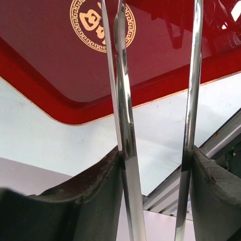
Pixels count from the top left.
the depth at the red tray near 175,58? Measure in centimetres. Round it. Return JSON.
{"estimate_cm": 21}
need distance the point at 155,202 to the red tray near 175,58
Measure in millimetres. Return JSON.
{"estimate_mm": 365}
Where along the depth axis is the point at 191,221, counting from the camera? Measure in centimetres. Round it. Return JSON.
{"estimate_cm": 52}
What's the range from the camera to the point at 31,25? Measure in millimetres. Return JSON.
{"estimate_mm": 215}
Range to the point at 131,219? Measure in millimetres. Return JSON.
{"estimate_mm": 128}
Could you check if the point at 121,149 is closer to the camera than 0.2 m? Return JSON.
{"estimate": true}
